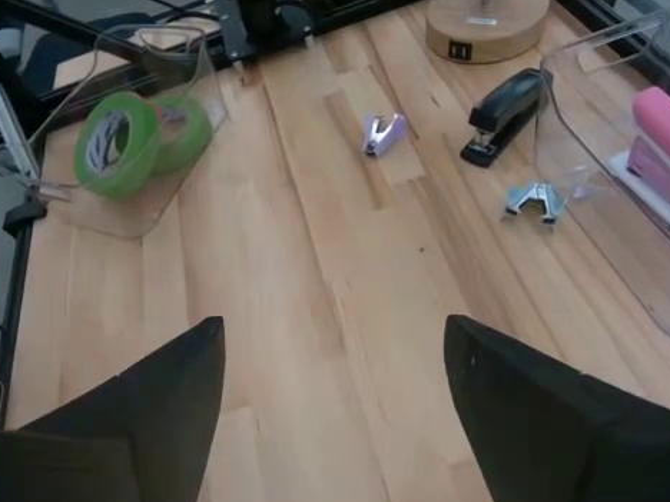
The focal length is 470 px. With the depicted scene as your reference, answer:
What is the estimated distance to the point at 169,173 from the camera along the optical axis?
54.8cm

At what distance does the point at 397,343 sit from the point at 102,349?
0.945 ft

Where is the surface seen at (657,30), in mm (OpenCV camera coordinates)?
(343, -236, 526)

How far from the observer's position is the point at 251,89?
2.069 ft

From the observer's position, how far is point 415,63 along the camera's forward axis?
0.60 m

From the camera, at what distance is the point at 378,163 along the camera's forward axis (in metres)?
0.52

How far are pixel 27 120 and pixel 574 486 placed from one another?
764 millimetres

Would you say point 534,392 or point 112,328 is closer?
point 534,392

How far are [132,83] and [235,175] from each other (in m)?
0.24

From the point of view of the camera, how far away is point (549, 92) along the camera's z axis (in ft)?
1.58

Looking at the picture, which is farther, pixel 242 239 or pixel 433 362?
pixel 242 239

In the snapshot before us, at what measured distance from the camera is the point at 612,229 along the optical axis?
16.76 inches

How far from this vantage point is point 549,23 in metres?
0.59

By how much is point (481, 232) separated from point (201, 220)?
0.30 m

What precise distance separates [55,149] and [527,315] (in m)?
0.64

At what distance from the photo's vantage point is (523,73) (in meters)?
0.50

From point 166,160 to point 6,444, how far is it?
1.802 ft

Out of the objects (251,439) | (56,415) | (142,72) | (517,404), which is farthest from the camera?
(142,72)

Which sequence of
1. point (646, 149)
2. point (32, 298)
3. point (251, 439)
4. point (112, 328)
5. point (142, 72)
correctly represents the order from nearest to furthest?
point (251, 439) < point (646, 149) < point (112, 328) < point (32, 298) < point (142, 72)

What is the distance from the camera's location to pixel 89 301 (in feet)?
1.57

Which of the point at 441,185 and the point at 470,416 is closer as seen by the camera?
the point at 470,416

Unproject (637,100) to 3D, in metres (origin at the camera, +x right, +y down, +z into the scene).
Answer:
(0.243, -0.121, 0.395)

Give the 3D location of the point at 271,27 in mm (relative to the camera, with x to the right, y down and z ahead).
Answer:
(-90, -313, 647)
